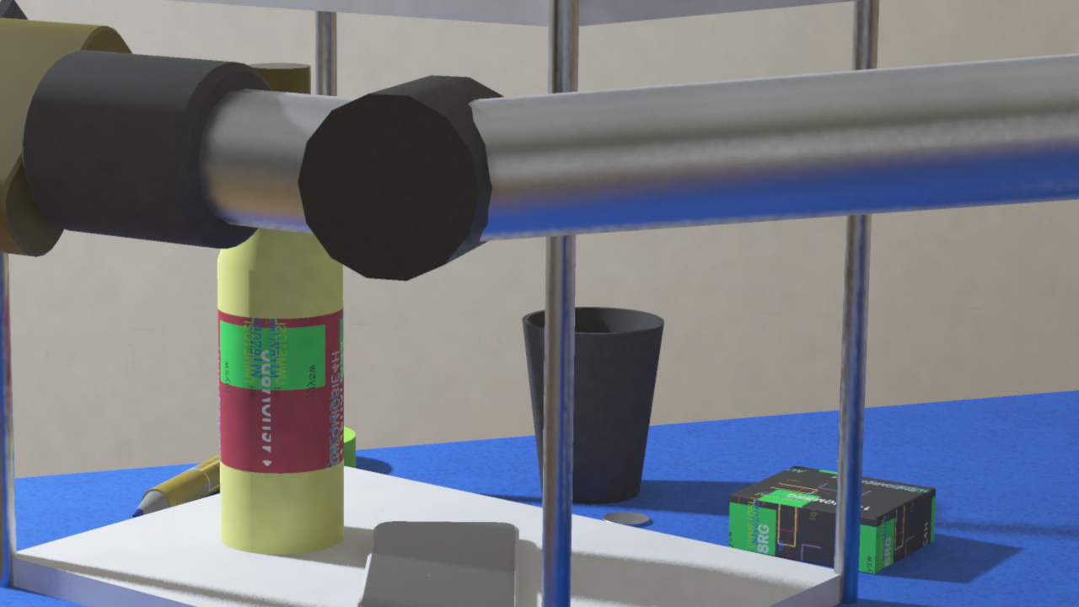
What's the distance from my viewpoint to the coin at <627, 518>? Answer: 131 cm
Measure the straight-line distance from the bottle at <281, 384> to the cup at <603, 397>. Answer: 22 cm
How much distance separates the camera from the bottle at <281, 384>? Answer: 118 cm
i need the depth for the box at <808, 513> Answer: 124 cm
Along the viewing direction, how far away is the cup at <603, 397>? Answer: 133 cm
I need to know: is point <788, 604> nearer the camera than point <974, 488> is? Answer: yes
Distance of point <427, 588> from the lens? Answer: 112 cm
